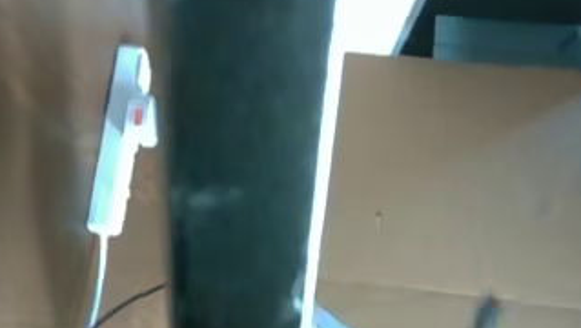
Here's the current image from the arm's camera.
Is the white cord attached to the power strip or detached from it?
Attached
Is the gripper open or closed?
I can't tell, because no gripper fingers can be clearly made out in the photo.
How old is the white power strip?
The photo can't show how old the power strip is, so I can't tell.
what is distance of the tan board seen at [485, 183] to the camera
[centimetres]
103
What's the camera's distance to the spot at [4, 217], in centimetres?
42
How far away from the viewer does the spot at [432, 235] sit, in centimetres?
102
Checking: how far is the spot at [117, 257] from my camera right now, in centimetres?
72
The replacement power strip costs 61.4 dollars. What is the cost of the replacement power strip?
61.4 dollars
